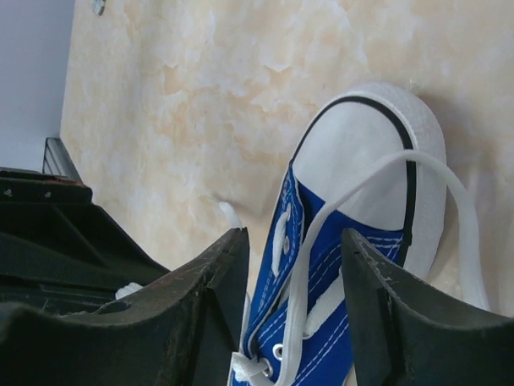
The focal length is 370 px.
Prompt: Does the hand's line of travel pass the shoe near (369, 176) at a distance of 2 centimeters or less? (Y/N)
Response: N

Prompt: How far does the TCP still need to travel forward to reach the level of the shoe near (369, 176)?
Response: Still 1.8 centimeters.

